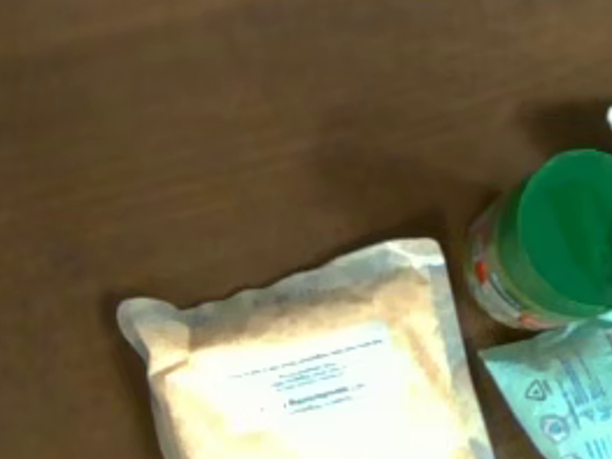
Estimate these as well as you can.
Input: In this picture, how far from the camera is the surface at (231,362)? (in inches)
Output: 12.9 in
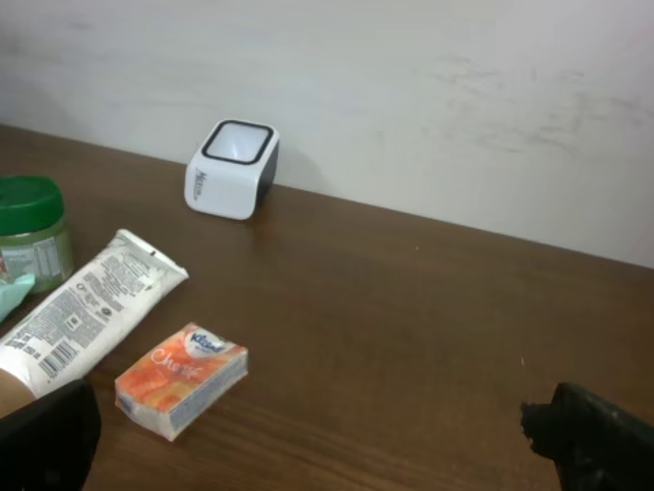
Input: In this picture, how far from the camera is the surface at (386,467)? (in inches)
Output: 10.9 in
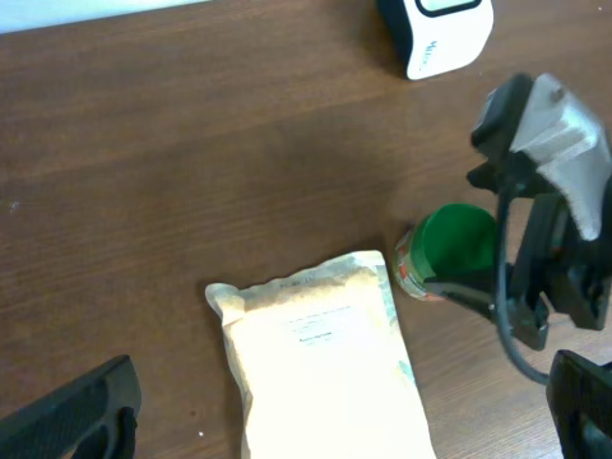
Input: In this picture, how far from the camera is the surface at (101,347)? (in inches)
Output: 13.3 in
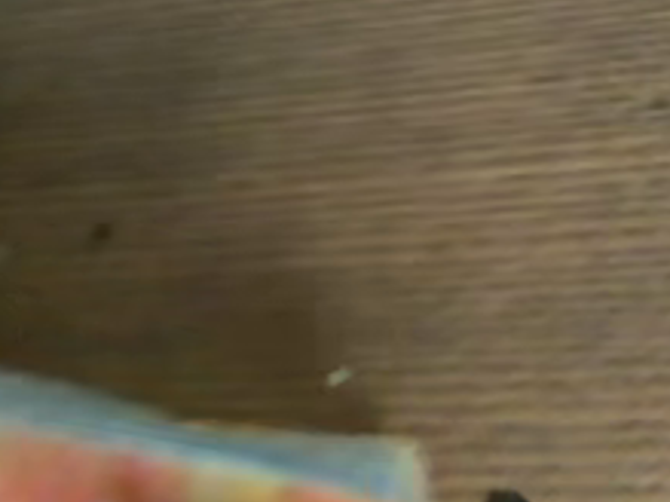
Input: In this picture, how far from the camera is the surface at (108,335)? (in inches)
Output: 5.4 in
